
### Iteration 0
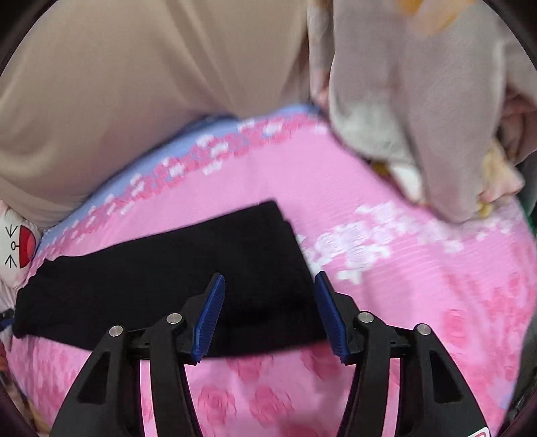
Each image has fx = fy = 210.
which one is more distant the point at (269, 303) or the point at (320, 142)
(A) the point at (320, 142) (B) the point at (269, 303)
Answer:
(A)
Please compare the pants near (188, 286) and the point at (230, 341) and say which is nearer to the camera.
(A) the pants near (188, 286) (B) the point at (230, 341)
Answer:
(B)
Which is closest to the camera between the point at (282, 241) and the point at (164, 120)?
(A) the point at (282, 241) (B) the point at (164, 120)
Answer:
(A)
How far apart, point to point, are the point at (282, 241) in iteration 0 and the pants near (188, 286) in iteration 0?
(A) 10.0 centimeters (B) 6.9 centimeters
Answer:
(A)

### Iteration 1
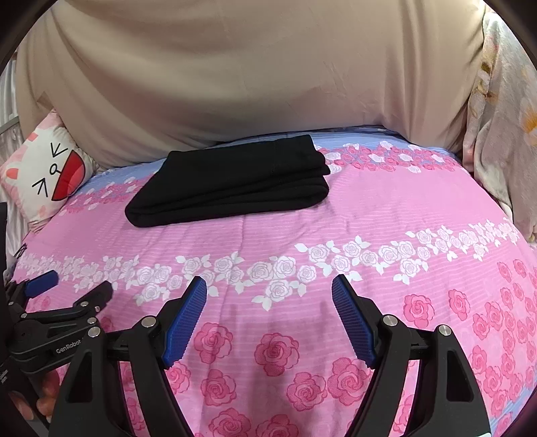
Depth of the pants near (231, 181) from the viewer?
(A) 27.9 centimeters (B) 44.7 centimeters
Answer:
(A)
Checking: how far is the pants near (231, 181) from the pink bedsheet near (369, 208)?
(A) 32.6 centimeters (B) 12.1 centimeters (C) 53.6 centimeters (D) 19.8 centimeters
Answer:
(D)
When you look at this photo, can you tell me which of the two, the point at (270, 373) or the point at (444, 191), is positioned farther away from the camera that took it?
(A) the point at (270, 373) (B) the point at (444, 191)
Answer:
(B)
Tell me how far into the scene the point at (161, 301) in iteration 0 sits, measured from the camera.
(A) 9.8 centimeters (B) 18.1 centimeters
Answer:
(B)
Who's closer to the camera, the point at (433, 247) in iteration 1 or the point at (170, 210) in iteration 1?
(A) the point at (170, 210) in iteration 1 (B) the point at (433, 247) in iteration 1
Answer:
(B)
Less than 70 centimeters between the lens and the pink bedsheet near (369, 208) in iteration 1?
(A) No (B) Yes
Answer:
(B)
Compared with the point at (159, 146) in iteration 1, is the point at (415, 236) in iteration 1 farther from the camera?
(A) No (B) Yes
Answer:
(A)
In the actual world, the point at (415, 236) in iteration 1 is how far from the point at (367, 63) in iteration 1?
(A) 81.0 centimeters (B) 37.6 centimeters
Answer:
(B)
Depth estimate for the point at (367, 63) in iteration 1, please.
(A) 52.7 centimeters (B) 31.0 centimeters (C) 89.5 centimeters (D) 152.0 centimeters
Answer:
(B)
